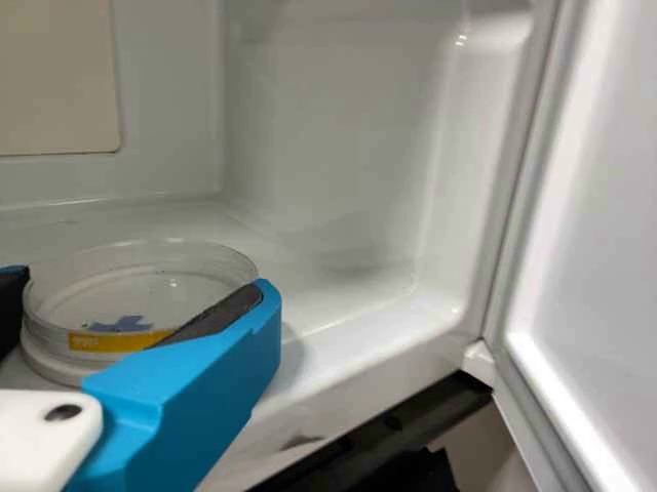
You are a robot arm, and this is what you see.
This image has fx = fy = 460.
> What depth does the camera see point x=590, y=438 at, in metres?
roughly 0.165 m
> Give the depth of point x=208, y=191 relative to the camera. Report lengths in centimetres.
roughly 40.1 cm
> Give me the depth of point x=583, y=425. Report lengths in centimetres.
roughly 17.0 cm
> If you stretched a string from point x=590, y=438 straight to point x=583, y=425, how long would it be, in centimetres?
roughly 0.6 cm
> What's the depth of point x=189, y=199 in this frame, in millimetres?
roughly 394 mm
